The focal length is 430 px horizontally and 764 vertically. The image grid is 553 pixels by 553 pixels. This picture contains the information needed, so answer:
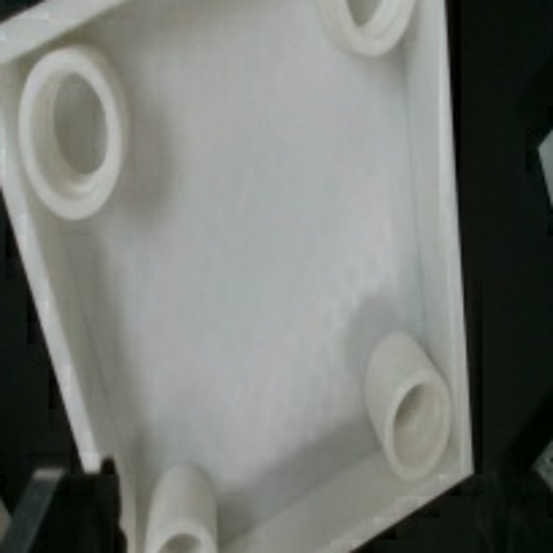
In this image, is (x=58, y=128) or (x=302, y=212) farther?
(x=302, y=212)

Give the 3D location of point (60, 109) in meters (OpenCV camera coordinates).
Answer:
(-0.084, -0.037, 0.167)

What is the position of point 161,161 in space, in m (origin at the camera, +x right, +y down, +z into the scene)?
(-0.049, -0.027, 0.180)

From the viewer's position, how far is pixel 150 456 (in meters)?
0.204

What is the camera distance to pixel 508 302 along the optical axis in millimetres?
235

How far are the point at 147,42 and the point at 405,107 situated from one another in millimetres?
114

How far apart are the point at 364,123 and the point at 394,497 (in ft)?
0.338

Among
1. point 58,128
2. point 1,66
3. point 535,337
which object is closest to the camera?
point 1,66

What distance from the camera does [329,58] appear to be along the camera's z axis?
0.612ft

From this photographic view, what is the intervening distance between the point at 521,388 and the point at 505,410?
0.038 ft

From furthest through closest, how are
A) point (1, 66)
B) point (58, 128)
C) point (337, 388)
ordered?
point (337, 388), point (58, 128), point (1, 66)

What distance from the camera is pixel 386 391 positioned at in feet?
0.665

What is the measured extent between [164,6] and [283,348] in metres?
0.101

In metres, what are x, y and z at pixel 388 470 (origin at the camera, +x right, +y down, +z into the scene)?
(0.058, 0.056, 0.222)

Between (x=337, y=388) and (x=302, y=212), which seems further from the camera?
(x=337, y=388)

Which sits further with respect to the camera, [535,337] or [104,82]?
[535,337]

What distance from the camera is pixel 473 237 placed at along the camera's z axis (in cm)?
22.2

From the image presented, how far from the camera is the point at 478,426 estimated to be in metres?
0.246

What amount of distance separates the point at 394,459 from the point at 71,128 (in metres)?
0.163

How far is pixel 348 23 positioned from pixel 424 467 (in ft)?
0.403

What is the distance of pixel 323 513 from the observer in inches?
8.62

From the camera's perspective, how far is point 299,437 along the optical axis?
0.721ft

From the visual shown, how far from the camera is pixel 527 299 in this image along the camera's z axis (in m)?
0.237
